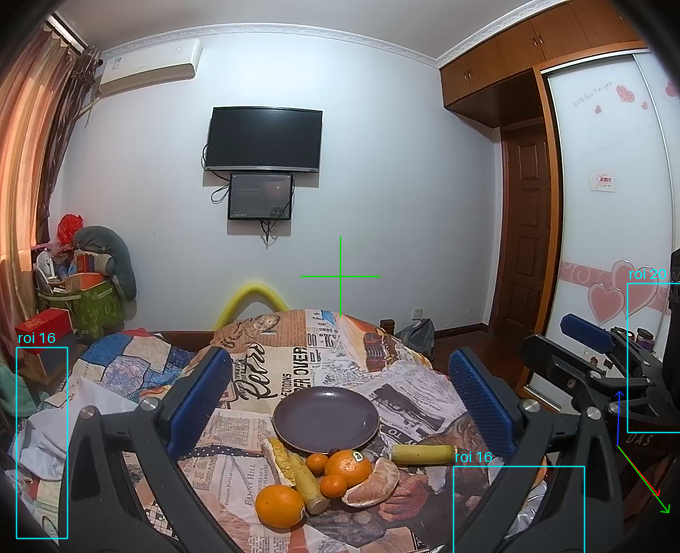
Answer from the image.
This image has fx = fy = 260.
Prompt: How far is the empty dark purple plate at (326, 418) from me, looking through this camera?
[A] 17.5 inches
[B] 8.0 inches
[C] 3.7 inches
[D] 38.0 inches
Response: [A] 17.5 inches

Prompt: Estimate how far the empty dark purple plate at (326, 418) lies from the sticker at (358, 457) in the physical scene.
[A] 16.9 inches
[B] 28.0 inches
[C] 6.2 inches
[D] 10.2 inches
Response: [C] 6.2 inches

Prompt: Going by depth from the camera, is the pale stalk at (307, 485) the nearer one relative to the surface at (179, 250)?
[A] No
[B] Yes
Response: [B] Yes

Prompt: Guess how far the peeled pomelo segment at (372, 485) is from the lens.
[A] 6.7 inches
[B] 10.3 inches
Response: [B] 10.3 inches

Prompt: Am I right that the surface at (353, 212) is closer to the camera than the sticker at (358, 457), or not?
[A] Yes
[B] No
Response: [B] No

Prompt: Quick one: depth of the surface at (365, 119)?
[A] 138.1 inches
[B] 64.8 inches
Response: [B] 64.8 inches

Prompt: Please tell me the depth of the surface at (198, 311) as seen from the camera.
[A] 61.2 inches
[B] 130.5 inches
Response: [A] 61.2 inches

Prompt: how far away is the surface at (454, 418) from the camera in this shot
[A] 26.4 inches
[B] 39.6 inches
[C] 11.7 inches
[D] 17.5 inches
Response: [D] 17.5 inches

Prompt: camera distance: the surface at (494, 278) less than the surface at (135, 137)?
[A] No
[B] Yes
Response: [A] No

